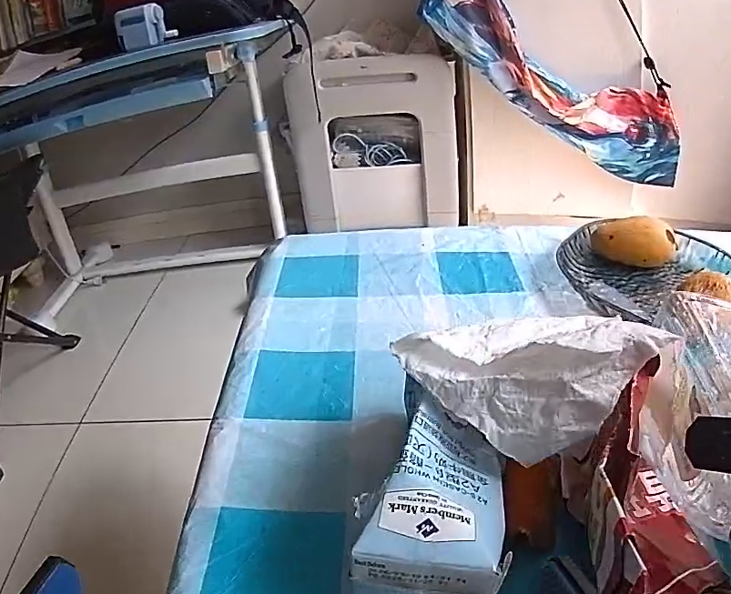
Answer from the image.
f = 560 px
From the camera, how far is the spot at pixel (x=94, y=339) in cm? Answer: 114
Would you say the spot at pixel (x=340, y=390) lies more than 20 cm from where the camera is? Answer: yes
The spot at pixel (x=674, y=237) or the spot at pixel (x=228, y=138), which one's closer? Answer: spot at pixel (x=674, y=237)
